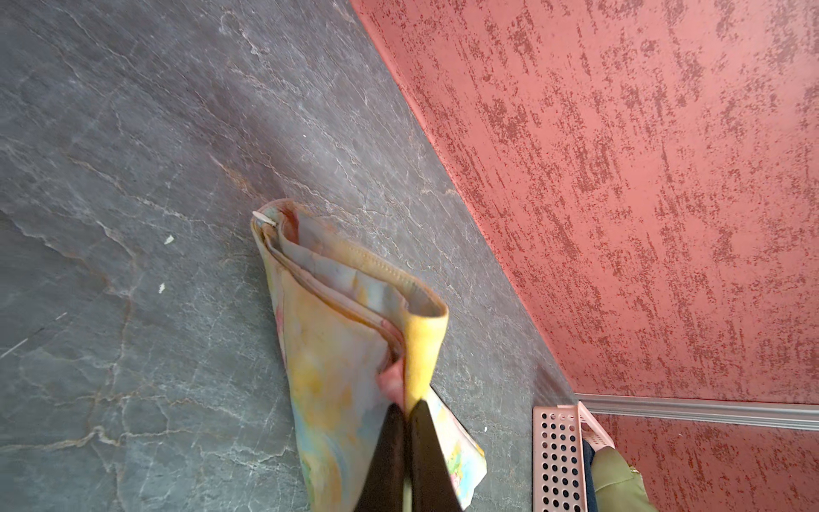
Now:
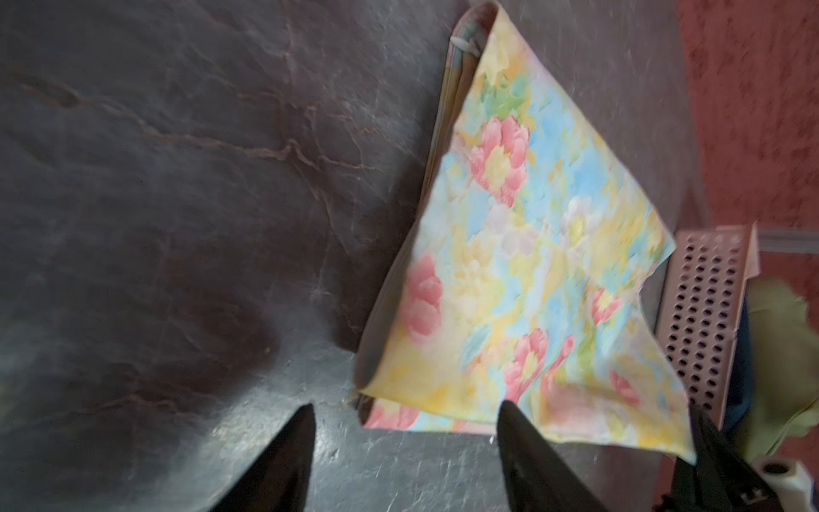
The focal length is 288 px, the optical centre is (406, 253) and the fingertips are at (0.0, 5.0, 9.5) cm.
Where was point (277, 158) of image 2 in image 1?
[76, 446]
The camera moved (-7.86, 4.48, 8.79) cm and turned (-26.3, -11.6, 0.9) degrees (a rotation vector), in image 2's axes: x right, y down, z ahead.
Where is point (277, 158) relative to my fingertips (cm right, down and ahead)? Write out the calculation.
Match in image 1: (76, 446)
Lens distortion: small, but non-square pixels can throw off triangulation
Estimated depth ~ 10.6 cm
Right of the camera ~ -4.7 cm
Down from the camera ~ -3.3 cm
From the fingertips = (right, down, depth) - fingertips = (-4.7, -3.3, 10.6) - (0.0, 5.0, 9.5) = (-4.7, -8.3, 1.1) cm
Between the fingers? no
